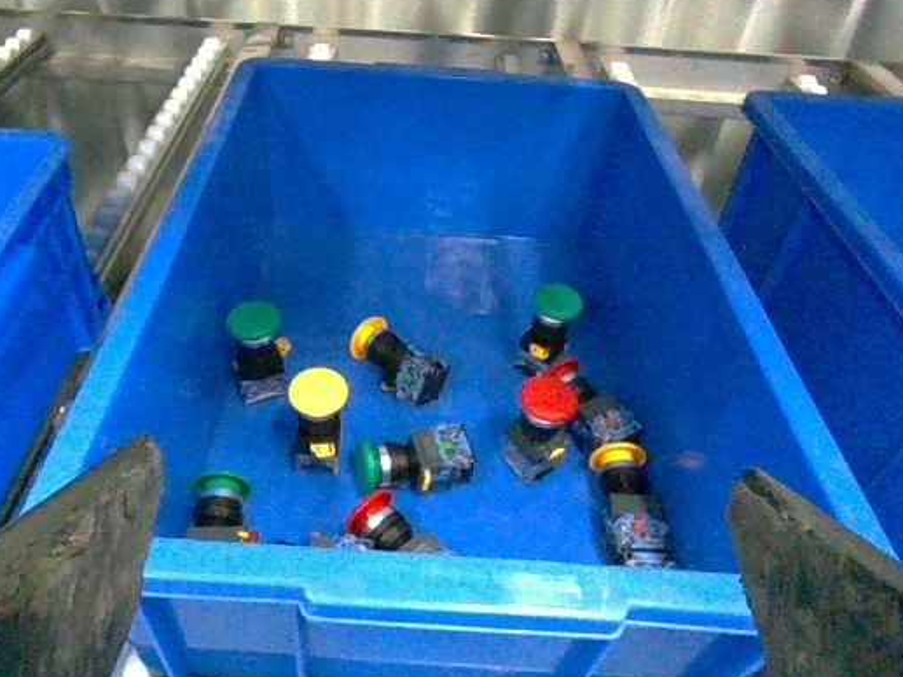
In the real world, how wide is the red button at pixel (545, 398) in millimetres? -> 41
Let me know the depth of the red button at pixel (545, 398). Report lengths in millimetres. -> 470
Compute the norm of the vector from the yellow button at pixel (318, 395) to the red button at pixel (545, 398). Report lengths in millimetres. -> 152
